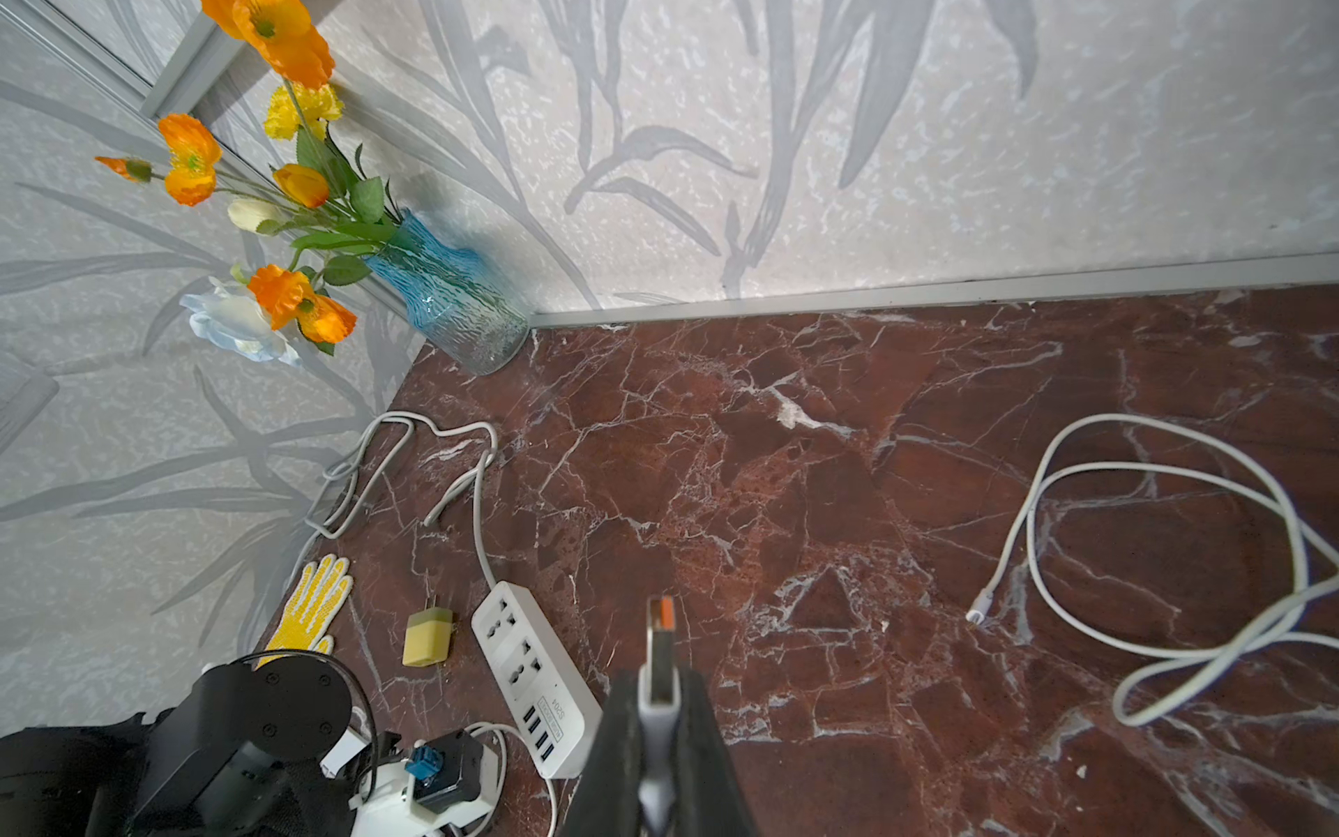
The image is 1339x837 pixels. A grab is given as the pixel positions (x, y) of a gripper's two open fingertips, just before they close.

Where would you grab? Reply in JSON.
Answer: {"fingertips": [[421, 682], [448, 597]]}

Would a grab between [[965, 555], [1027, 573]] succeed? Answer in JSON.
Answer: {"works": false, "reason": "misses"}

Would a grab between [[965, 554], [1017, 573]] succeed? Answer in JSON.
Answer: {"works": false, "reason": "misses"}

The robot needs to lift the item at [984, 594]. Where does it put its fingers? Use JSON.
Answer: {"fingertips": [[952, 591], [1011, 618]]}

